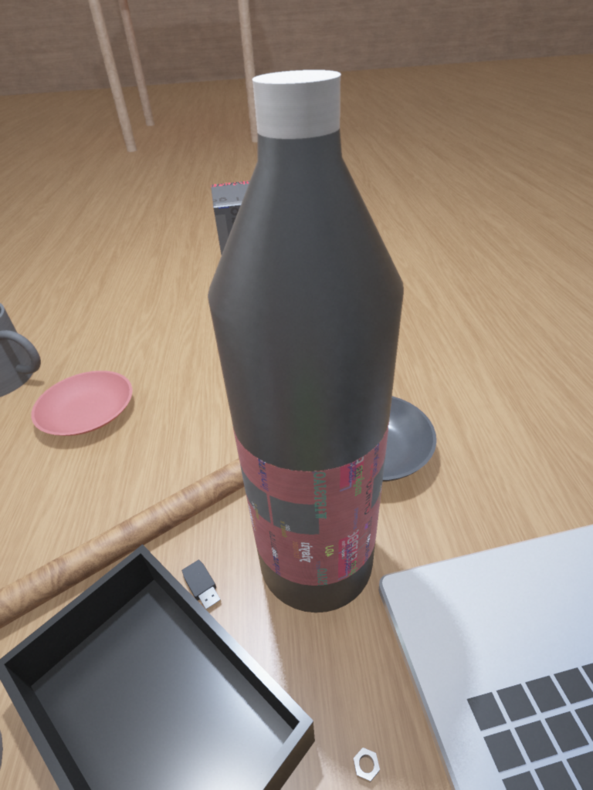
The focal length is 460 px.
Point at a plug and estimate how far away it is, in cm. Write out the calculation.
Pixel: (201, 584)
Edges: (189, 564), (214, 606)
Size in pixels = sqrt((214 - 189)^2 + (606 - 564)^2) = 49 px
Physical size: about 3.8 cm
Distance = focal length * physical size / size in pixels = 460 * 3.8 / 49 = 35.7 cm
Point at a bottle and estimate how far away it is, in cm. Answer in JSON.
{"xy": [307, 348], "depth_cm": 17.9}
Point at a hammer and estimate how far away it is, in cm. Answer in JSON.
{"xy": [116, 543], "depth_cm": 35.2}
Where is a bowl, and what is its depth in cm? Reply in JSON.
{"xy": [82, 403], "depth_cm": 51.0}
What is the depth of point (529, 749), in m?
0.25
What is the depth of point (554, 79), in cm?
201.8
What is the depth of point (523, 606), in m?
0.31
